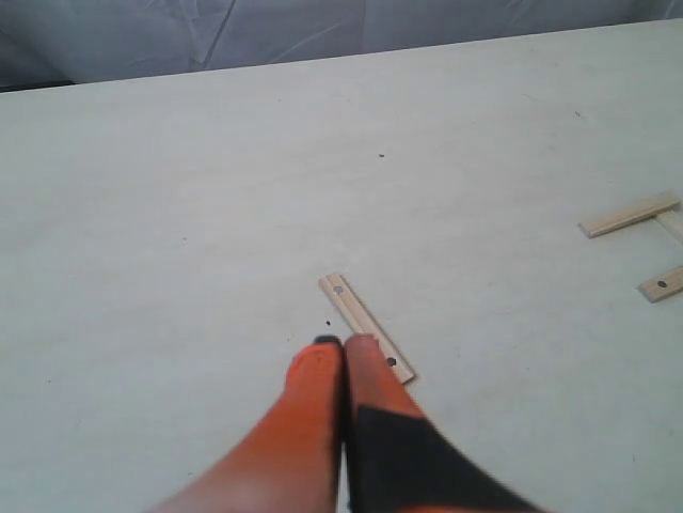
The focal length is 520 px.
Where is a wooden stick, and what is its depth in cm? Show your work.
Position in the image: (356, 315)
Edge pixels: (326, 275), (407, 382)
Span in the image = sqrt((407 - 326)**2 + (382 - 275)**2) = 134 px
Physical span ~ 11.3 cm
Depth = focal length * physical span / span in the image = 520 * 11.3 / 134 = 43.9 cm
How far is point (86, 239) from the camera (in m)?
0.461
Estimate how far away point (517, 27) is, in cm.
89.9
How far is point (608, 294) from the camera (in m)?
0.465
